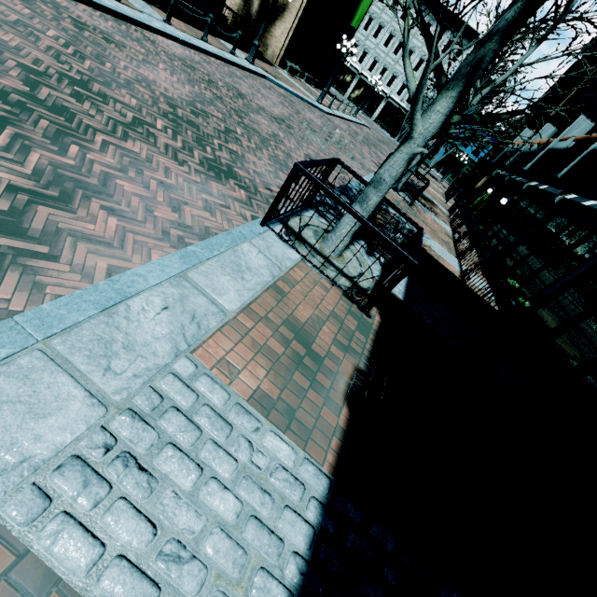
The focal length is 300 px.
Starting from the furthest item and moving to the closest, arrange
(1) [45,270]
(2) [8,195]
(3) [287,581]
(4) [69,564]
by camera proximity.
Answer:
(2) [8,195], (1) [45,270], (3) [287,581], (4) [69,564]

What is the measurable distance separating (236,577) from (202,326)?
169cm

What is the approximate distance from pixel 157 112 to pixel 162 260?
4.10 m

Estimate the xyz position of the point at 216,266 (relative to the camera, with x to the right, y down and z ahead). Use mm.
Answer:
(-890, -351, 3256)

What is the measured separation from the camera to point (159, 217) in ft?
11.5

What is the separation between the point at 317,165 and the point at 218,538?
14.4 ft

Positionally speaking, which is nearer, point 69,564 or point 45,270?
point 69,564

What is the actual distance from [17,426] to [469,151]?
162 ft

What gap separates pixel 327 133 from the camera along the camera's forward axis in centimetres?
1417

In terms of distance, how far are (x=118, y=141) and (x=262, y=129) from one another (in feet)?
17.4

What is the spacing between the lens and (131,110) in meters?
4.88

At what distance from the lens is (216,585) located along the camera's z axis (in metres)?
1.57

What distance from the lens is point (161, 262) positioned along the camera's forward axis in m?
2.84

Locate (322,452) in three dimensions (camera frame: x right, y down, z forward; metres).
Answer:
(0.20, 1.27, 2.46)

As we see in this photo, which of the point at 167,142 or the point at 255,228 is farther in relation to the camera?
the point at 167,142

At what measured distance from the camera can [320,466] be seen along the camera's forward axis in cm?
235

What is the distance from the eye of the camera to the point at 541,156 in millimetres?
15117

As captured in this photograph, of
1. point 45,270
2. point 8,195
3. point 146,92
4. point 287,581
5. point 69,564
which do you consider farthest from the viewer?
point 146,92

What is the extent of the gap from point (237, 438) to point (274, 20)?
2629cm

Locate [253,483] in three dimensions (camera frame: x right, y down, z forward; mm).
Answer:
(-303, 1239, 1997)

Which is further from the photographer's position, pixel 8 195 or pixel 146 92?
pixel 146 92

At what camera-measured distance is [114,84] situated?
5180mm

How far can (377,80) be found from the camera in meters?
26.4
